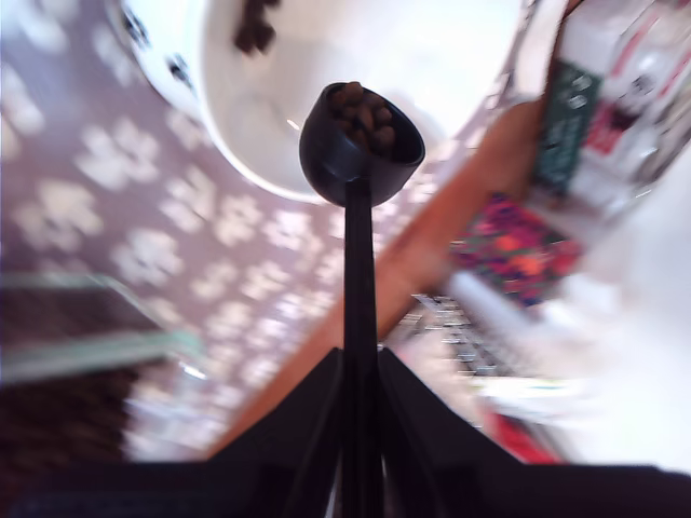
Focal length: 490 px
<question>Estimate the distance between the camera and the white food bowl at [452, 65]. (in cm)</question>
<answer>21.5 centimeters</answer>
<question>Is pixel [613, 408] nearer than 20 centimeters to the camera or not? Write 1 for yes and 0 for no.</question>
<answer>0</answer>
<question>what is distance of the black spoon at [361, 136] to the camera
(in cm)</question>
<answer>18.3 centimeters</answer>
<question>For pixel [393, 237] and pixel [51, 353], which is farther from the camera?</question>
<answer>pixel [393, 237]</answer>
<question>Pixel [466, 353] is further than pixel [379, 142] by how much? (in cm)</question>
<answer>38.9 centimeters</answer>
